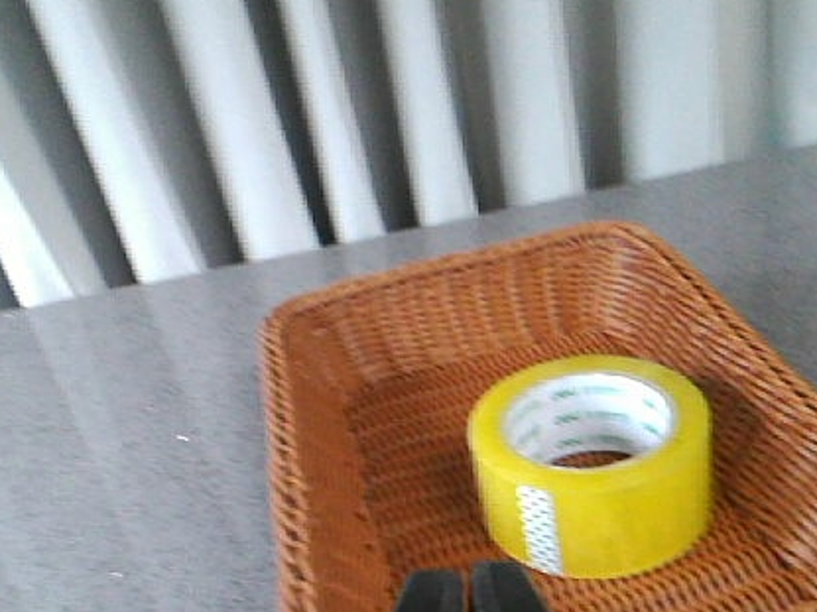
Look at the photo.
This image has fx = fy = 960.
Keeping the camera still, which direction would the yellow tape have to move to be centred left-to-right in the image? Answer left or right.
Answer:
left
Would you say the yellow tape is wider than 0.2 metres?
Answer:
no
